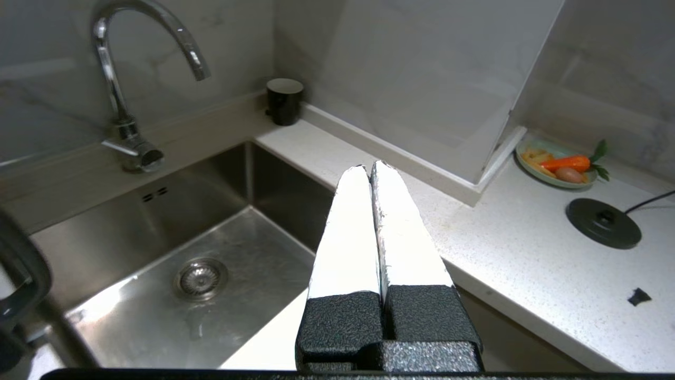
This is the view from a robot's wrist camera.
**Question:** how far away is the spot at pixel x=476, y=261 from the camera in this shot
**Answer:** around 61.7 cm

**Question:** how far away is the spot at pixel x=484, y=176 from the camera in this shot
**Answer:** around 75.6 cm

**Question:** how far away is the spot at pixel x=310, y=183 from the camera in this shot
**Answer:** around 77.6 cm

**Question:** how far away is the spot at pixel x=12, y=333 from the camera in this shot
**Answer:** around 37.4 cm

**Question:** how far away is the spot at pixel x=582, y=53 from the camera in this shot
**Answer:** around 82.8 cm

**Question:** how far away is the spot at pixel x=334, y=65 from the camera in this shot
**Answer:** around 81.3 cm

